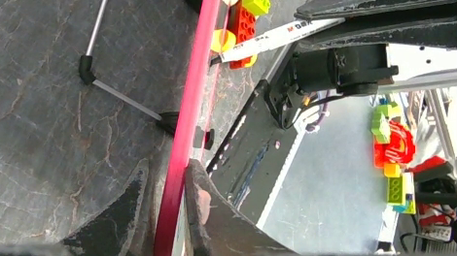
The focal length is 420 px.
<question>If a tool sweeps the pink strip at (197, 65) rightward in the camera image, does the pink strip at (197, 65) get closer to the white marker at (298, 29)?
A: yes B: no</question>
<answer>A</answer>
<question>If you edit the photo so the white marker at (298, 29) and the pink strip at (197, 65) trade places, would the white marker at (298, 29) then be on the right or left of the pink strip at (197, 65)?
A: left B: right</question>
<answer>A</answer>
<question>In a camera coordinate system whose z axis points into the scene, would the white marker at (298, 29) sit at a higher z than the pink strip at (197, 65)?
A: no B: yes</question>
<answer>B</answer>
